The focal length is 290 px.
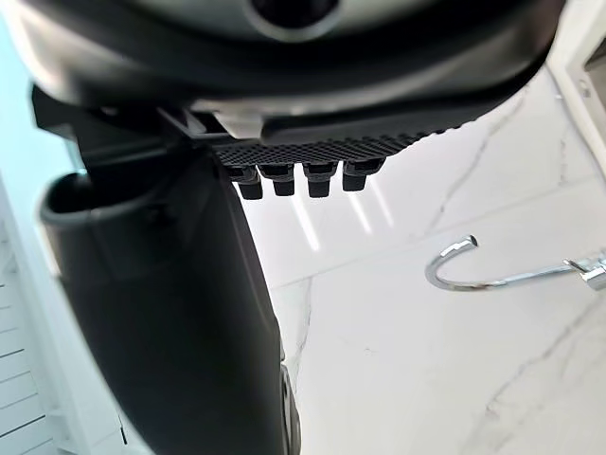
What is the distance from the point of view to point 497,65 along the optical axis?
0.05 metres

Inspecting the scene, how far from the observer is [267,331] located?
2.70 inches

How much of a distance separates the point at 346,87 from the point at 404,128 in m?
0.02

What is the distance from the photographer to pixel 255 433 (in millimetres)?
65

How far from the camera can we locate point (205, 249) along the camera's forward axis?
5.1 centimetres

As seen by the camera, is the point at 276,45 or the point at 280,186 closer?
the point at 276,45

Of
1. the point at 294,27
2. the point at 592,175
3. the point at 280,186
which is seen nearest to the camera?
the point at 294,27

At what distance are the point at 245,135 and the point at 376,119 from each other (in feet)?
0.09

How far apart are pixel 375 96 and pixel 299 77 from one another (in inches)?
0.55

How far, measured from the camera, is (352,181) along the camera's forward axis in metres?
0.16

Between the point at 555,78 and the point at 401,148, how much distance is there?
706 mm

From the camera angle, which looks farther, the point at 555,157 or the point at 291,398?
the point at 555,157

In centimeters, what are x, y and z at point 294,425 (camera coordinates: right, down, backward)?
(-0.5, 6.1, -9.2)

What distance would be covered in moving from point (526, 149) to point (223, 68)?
72.0 cm

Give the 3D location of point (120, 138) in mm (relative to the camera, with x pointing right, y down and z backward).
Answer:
(-32, -16, -48)

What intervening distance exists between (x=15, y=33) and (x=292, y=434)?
11.0 cm

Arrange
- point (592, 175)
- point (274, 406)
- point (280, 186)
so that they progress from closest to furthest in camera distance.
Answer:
point (274, 406) → point (280, 186) → point (592, 175)

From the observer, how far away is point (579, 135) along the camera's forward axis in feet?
1.76

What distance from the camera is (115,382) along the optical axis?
0.166 ft

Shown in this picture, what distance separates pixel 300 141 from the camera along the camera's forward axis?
0.218 ft

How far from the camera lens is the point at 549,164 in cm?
56.7

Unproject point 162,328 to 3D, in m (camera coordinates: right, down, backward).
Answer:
(-0.025, 0.016, -0.049)

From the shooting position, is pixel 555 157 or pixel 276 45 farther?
pixel 555 157
